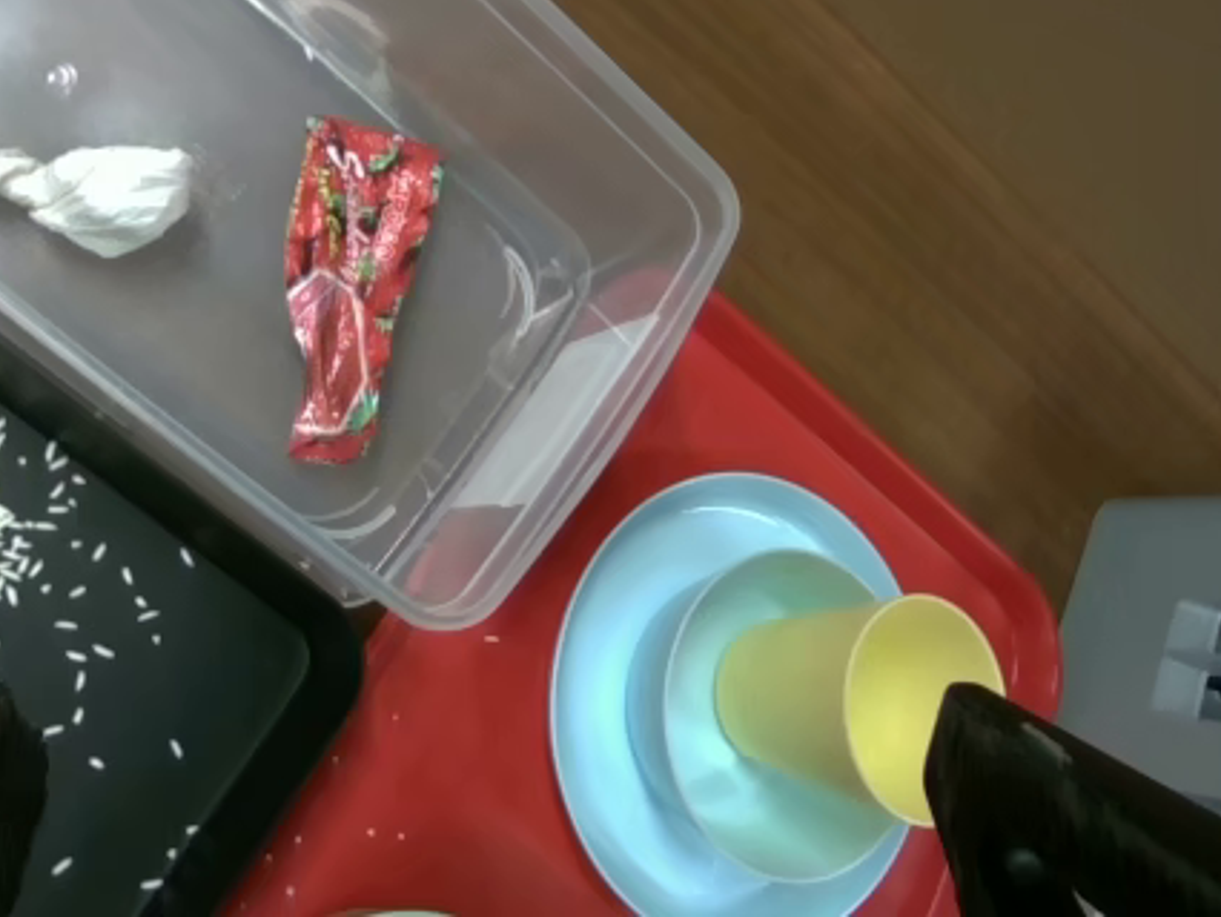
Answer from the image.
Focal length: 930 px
Suppose the image is cut in two down the middle and only the left piece is saved. Is the part of the black tray at (245, 677) in the saved piece?
1. yes
2. no
Answer: 1
Would rotating the camera to the right push the red wrapper further from the centre of view?
1. yes
2. no
Answer: 1
With pixel x increasing to the right, is the black tray at (245, 677)'s x-coordinate minus the image centre's x negative or positive?
1. positive
2. negative
Answer: 2
